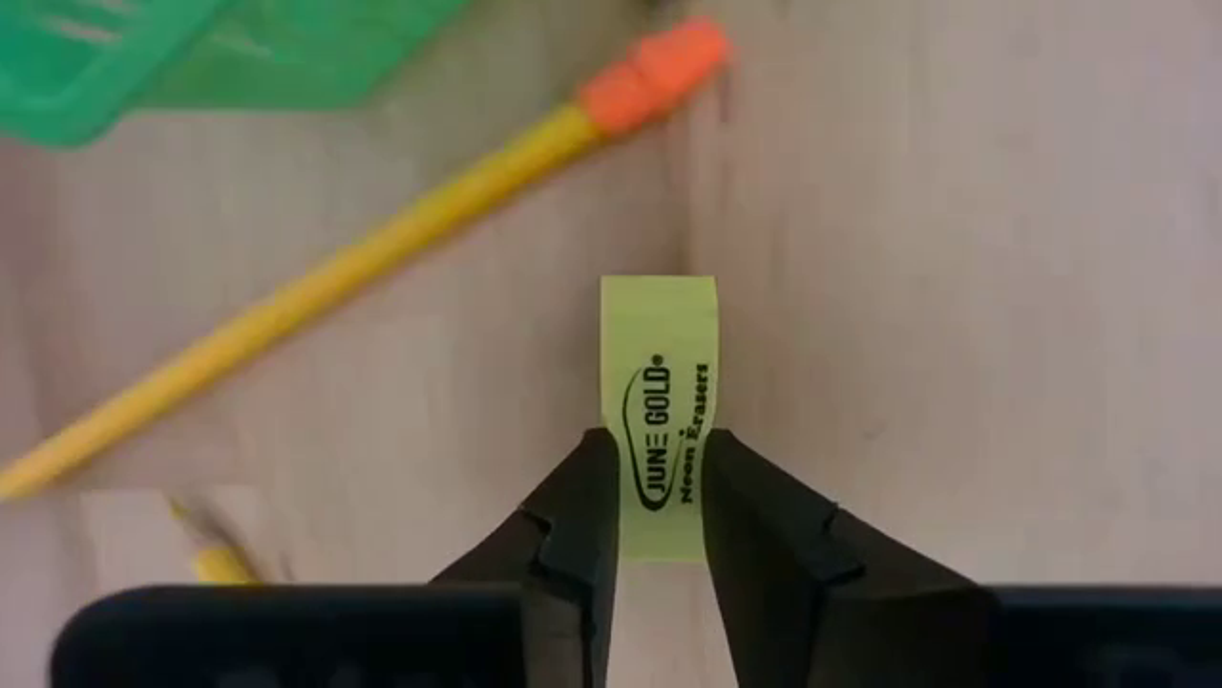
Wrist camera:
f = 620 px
- Tell me the distance between the camera and the yellow pencil at 642,85.
a: 10.4 centimetres
b: 2.4 centimetres
c: 5.0 centimetres
d: 1.1 centimetres
- a
- Estimate the yellow eraser's real width, not how big it looks in the image.
a: 3.0 centimetres
b: 1.7 centimetres
- b
- Measure the yellow pencil at 642,85 to the yellow eraser at 659,308, straight line.
a: 18.6 centimetres
b: 3.9 centimetres
c: 1.8 centimetres
d: 8.5 centimetres
- b
